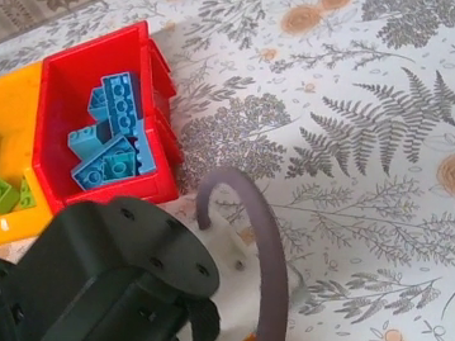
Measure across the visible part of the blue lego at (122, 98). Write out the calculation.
Real span ≈ 6.0 cm
Opposite edges: (118, 73), (128, 133)
Span in pixels = √((128 − 118)² + (133 − 73)²) = 61 px
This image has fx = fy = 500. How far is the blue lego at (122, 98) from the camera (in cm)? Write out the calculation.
Depth = focal length × real span / span in pixels = 500 × 6.0 / 61 = 49.2 cm
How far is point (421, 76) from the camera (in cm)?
43.0
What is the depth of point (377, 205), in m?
0.39
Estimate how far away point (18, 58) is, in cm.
68.0
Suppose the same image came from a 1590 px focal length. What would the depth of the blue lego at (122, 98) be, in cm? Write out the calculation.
Depth = focal length × real span / span in pixels = 1590 × 6.0 / 61 = 156.4 cm
